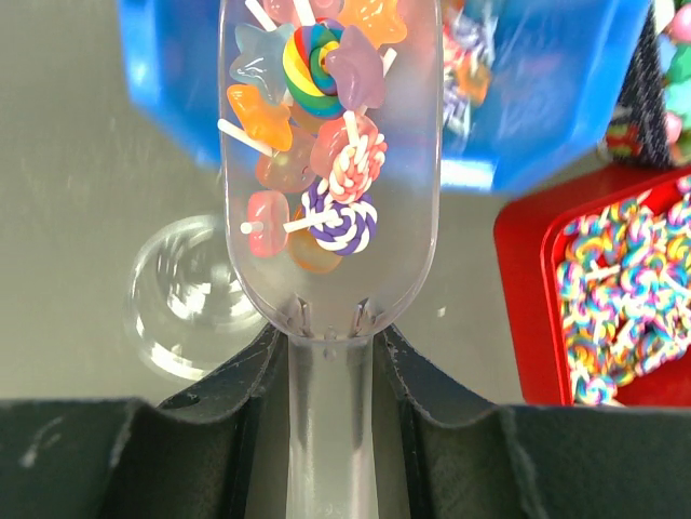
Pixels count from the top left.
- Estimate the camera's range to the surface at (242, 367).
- ~9.3 cm
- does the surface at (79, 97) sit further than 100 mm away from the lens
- yes
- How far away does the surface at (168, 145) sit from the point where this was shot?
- ~23.7 cm
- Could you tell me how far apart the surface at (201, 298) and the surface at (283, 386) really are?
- ~17.7 cm
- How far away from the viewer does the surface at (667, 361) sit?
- ~34.7 cm
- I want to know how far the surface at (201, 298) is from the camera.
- ~26.4 cm
